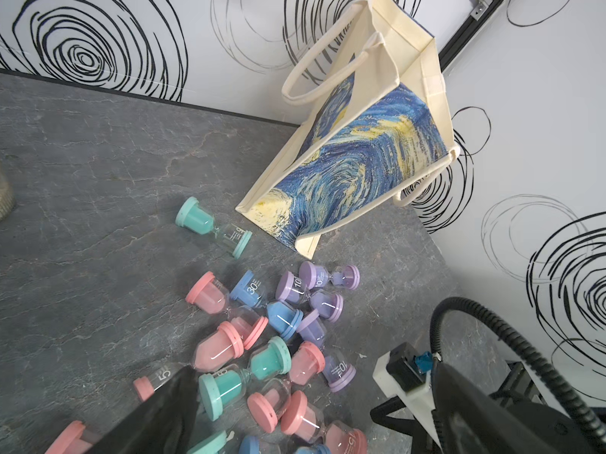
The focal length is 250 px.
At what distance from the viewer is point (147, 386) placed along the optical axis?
24.5 cm

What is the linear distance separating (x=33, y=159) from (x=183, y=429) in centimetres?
41.8

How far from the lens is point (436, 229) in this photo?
2.501ft

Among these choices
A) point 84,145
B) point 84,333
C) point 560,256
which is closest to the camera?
point 84,333

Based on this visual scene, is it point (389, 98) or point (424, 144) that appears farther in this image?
point (424, 144)

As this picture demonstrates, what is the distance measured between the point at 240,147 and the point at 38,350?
1.318ft

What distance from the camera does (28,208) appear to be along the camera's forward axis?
0.310 meters

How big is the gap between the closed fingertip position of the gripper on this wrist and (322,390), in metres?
0.315

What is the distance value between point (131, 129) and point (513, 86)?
812mm

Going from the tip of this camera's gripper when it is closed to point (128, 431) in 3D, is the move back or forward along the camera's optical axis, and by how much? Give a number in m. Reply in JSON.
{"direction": "back", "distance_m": 0.029}

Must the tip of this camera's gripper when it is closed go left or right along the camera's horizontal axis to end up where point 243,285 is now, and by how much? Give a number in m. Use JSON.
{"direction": "left", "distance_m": 0.083}

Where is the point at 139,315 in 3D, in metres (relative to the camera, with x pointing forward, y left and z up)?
(0.306, 0.190, -0.097)

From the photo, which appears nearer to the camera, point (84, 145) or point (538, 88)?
point (84, 145)

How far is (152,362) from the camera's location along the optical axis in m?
0.289

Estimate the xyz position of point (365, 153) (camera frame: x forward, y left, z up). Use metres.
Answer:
(0.355, -0.089, 0.097)

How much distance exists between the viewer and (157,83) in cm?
50.6

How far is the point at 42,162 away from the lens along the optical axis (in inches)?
13.48

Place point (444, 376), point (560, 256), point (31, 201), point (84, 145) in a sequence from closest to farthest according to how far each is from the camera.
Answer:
point (444, 376) → point (31, 201) → point (84, 145) → point (560, 256)

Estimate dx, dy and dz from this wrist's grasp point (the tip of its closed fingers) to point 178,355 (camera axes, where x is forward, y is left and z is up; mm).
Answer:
(209, 149, -90)

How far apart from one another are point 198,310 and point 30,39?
450 millimetres

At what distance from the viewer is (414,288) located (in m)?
0.565

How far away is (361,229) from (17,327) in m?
0.531

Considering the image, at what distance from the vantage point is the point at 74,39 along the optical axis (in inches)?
16.33

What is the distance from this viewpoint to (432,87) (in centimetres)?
42.6

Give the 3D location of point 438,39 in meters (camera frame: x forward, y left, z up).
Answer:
(0.648, -0.355, 0.458)

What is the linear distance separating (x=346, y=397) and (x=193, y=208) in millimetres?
342

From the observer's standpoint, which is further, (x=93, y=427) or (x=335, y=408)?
(x=335, y=408)
